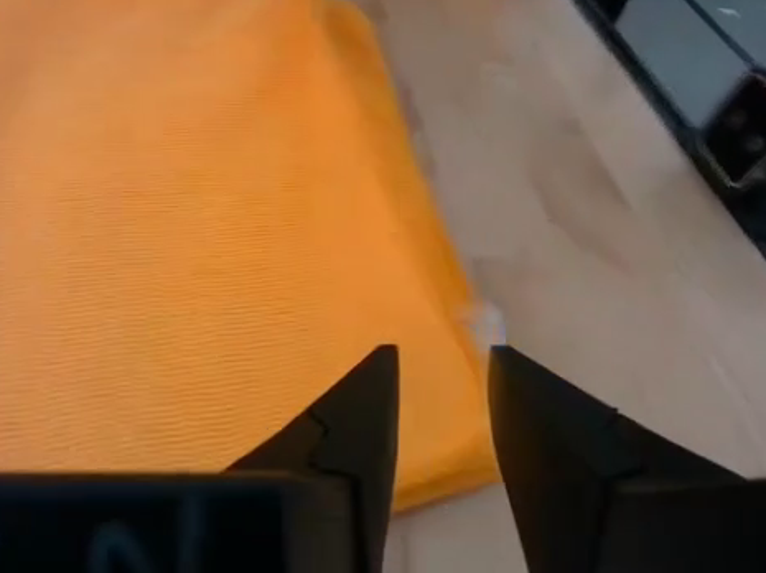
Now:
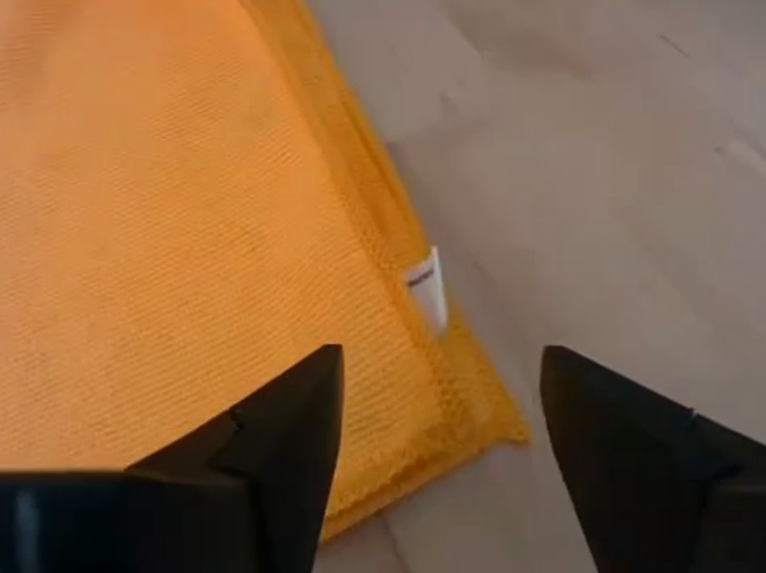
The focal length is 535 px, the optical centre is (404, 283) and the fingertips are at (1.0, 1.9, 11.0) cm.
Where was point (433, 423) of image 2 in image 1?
[478, 437]
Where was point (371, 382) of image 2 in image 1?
[426, 397]
